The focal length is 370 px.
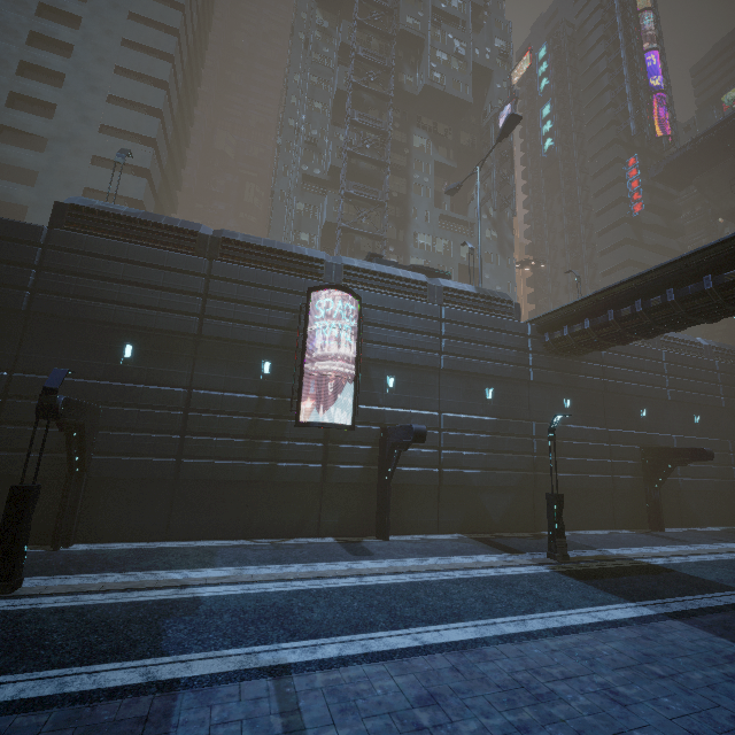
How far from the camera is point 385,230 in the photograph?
111 feet

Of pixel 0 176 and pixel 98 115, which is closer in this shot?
pixel 0 176

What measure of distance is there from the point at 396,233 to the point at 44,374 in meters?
31.5

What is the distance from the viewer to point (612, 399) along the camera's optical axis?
78.4 ft

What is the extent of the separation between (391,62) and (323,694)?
49636mm

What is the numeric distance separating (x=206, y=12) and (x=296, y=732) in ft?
210

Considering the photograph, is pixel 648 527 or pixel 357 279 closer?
pixel 357 279

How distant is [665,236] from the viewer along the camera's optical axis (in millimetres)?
51281

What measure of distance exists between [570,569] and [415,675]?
9.69m

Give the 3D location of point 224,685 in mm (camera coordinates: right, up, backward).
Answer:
(-2310, -5130, -5938)

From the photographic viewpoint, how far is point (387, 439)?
55.2ft

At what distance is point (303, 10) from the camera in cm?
4291

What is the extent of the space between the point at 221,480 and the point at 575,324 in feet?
64.7

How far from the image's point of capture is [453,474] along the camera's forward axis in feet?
61.4

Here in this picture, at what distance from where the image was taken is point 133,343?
15.1m

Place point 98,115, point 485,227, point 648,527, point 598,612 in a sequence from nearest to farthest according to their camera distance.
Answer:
1. point 598,612
2. point 648,527
3. point 98,115
4. point 485,227

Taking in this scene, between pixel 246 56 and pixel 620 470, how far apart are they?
9729 cm

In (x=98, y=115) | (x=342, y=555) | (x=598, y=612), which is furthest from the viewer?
(x=98, y=115)

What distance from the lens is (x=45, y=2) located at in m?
30.2

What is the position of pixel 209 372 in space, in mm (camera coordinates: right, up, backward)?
(-6845, -224, -15930)

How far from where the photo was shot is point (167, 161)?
116ft

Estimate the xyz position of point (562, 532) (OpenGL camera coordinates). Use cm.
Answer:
(770, -652, -1454)

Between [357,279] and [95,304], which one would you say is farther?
[357,279]
